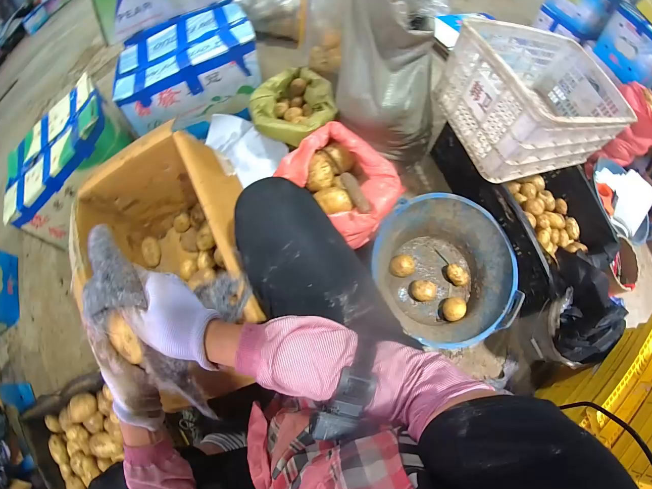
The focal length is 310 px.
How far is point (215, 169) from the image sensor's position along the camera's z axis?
0.607m

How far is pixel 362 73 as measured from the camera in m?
0.634

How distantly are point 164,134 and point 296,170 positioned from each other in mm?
318

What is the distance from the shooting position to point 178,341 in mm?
262

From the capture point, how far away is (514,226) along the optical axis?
721 millimetres

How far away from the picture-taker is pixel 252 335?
0.277 meters

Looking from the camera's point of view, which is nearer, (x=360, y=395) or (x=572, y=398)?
(x=360, y=395)

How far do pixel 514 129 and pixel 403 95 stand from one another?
269 mm

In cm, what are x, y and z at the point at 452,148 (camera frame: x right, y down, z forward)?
(38.8, -30.9, 88.7)

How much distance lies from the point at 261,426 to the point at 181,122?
2.897ft

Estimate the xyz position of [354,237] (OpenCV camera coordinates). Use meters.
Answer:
(0.063, -0.016, 0.695)

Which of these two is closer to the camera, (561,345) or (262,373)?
(262,373)

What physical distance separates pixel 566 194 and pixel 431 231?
547 mm

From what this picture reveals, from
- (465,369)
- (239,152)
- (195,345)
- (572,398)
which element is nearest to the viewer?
(195,345)

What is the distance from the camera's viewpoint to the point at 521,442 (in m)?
0.131

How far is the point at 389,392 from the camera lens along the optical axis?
266 mm

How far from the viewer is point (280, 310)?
0.425 meters

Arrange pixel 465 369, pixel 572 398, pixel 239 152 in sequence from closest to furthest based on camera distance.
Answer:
pixel 572 398, pixel 465 369, pixel 239 152

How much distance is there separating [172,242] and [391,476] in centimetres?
90.1

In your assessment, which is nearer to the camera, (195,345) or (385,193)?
(195,345)

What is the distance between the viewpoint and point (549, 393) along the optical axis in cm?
62.8

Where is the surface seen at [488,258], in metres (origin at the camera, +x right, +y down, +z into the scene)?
(0.459, 0.033, 0.796)

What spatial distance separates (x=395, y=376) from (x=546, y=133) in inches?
22.98
